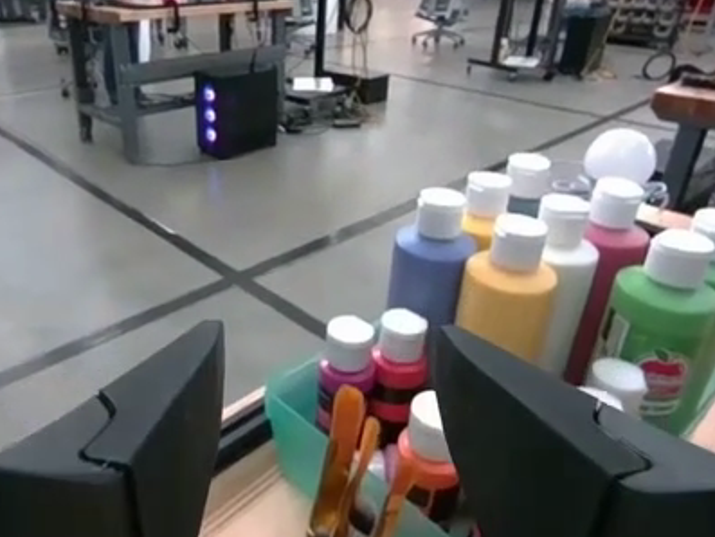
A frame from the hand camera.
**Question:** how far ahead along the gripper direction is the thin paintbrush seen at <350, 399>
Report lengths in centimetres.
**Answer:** around 6.9 centimetres

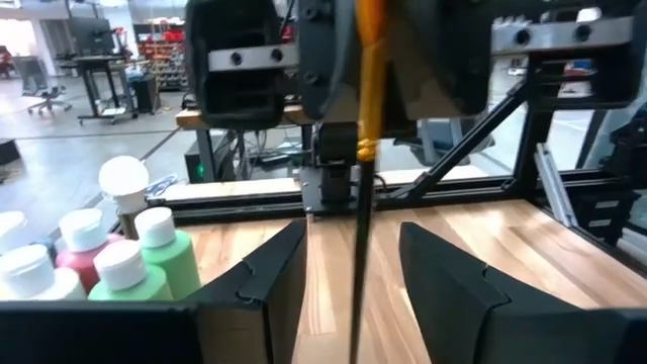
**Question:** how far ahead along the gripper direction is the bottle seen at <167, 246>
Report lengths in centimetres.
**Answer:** around 13.7 centimetres

